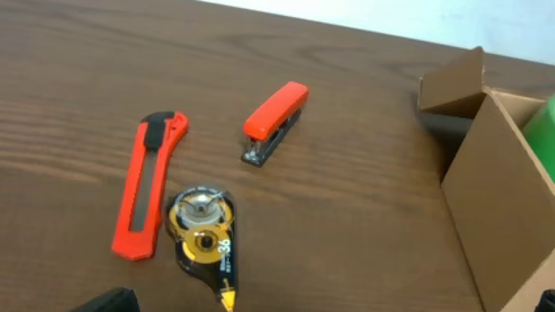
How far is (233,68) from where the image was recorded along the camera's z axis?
0.468m

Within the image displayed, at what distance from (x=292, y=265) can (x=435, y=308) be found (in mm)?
100

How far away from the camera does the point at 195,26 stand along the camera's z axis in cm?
53.0

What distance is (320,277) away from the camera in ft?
0.919

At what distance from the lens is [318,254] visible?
0.965 feet

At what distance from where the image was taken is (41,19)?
489 millimetres

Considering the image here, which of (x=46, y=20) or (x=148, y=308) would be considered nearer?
(x=148, y=308)

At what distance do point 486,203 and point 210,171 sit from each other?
209 mm

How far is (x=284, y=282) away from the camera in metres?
0.274

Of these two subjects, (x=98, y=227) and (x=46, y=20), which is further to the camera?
(x=46, y=20)

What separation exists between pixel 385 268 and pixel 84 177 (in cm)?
22.4

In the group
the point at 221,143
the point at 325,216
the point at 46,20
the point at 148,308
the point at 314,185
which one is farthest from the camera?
the point at 46,20

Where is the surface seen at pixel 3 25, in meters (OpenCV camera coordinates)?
(-0.274, -0.131, 0.468)

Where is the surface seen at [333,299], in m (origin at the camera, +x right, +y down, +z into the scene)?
(0.036, 0.092, 0.268)

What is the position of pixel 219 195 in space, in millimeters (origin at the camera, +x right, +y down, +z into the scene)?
(-40, 29, 310)

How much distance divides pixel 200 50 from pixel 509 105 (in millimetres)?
327

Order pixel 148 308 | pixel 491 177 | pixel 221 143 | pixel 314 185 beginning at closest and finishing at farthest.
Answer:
pixel 148 308, pixel 491 177, pixel 314 185, pixel 221 143

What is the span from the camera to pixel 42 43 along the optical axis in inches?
17.75

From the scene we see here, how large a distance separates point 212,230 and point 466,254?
0.611 feet

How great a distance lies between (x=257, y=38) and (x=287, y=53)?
0.046m

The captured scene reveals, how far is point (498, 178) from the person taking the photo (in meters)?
0.272

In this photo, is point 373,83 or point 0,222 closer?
point 0,222

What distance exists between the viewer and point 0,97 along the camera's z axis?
380 mm
